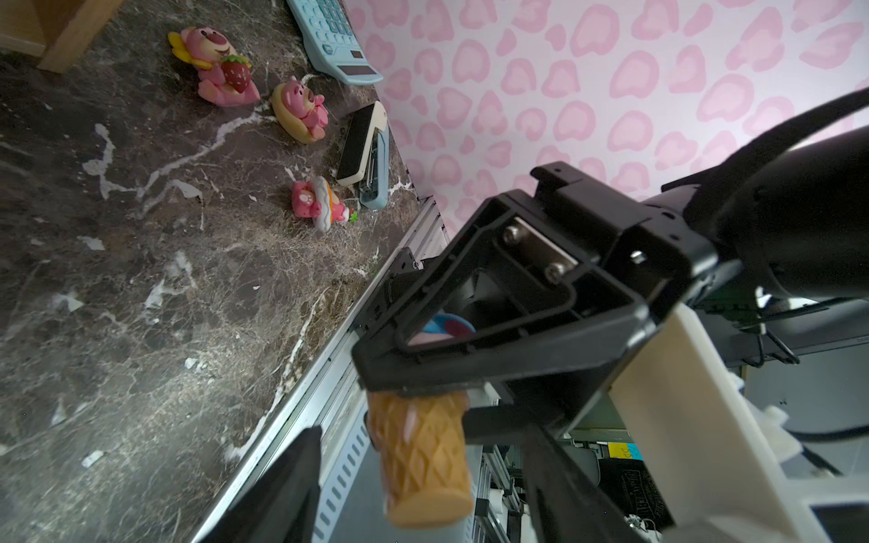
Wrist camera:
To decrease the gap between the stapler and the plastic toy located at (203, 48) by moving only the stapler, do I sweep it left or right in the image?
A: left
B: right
A
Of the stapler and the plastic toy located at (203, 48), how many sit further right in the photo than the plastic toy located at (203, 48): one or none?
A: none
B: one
B
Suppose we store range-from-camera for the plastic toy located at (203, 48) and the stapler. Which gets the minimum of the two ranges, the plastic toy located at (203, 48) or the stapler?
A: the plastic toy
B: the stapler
A
